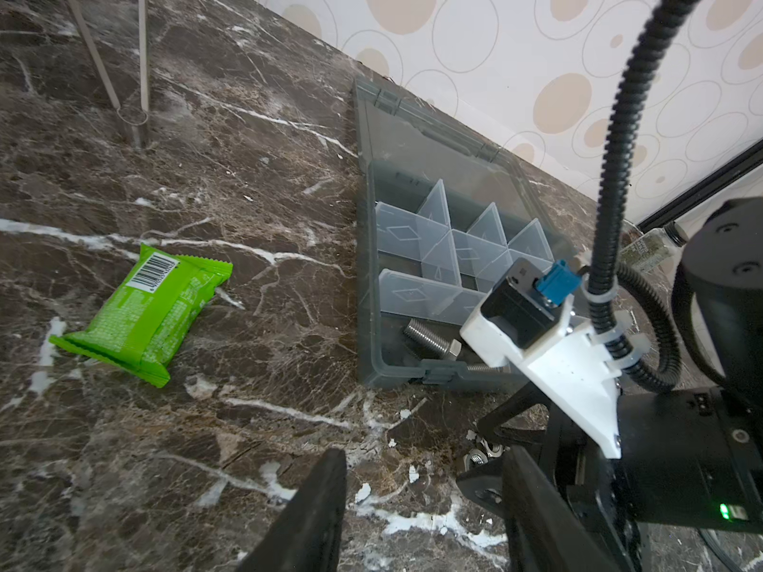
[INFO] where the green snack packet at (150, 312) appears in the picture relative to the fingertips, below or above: Above.
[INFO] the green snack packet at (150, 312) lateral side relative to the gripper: Left.
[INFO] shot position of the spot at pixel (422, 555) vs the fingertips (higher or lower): Lower.
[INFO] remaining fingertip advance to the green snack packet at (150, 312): 9.6 cm.
